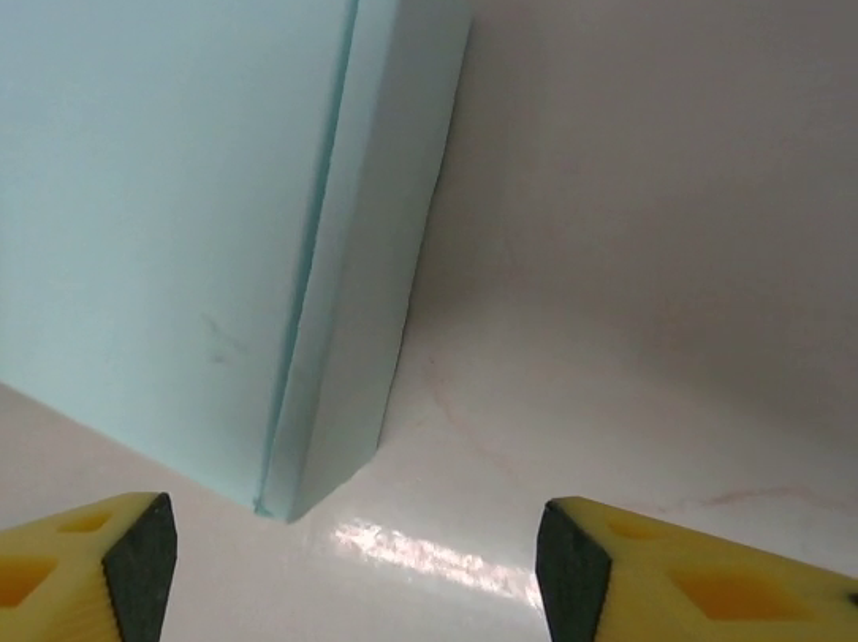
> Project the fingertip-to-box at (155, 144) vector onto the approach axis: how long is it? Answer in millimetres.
51 millimetres
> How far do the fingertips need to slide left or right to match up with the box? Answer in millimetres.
Left: 39 millimetres
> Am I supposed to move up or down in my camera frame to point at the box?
Up
